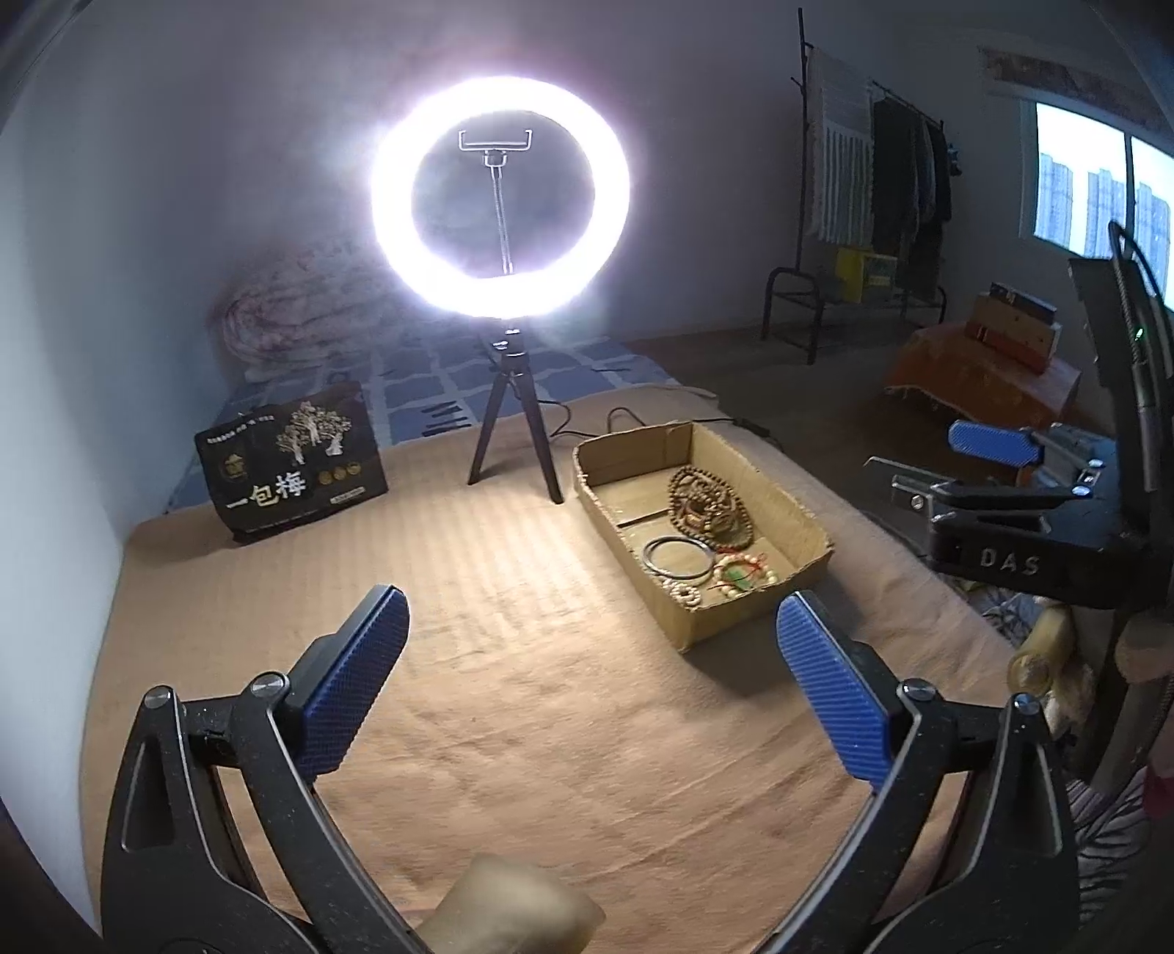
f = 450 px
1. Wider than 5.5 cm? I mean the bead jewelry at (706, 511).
yep
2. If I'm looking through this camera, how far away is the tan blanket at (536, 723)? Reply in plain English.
Along the camera's viewing axis, the tan blanket is 29.9 cm out.
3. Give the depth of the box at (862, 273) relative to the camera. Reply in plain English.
From the viewpoint of this photo, the box at (862, 273) is 174.3 cm away.
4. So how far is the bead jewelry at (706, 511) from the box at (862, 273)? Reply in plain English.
Measured in 3D, the distance from the bead jewelry at (706, 511) to the box at (862, 273) is 200.2 cm.
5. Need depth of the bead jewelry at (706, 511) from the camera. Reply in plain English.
Seen from the camera, the bead jewelry at (706, 511) lies at a depth of 45.6 cm.
